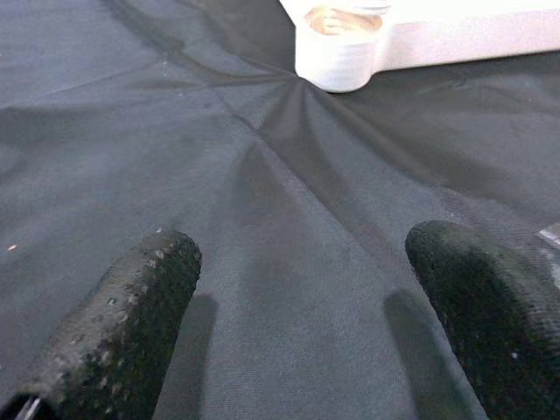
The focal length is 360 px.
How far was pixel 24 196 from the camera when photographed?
0.15 m

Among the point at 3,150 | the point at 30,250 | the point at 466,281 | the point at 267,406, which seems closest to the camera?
the point at 466,281

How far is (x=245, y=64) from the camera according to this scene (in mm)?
231

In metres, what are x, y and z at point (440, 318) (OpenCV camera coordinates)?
(0.039, 0.027, 0.089)

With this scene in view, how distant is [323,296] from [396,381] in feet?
0.12

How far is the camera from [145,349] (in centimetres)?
6.7

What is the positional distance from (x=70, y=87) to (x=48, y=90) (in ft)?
0.04

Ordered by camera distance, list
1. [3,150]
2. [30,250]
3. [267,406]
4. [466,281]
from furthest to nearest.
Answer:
[3,150] → [30,250] → [267,406] → [466,281]

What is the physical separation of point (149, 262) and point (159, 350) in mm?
19

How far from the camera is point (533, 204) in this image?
0.559ft

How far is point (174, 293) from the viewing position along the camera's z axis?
8.1 cm

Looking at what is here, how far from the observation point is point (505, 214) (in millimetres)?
163

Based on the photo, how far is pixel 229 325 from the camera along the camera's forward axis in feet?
0.40

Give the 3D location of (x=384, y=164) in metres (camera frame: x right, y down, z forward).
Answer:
(0.051, -0.022, 0.180)

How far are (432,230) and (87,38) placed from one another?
10.00 inches

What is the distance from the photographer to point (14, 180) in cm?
15.6

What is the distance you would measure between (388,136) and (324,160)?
4.4cm

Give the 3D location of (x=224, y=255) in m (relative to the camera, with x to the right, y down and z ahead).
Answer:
(-0.023, 0.018, 0.140)

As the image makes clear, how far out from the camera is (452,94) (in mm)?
229

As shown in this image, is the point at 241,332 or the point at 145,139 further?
the point at 145,139

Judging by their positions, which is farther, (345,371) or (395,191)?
(395,191)

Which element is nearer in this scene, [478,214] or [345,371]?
[345,371]

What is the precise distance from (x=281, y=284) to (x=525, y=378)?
0.08 meters
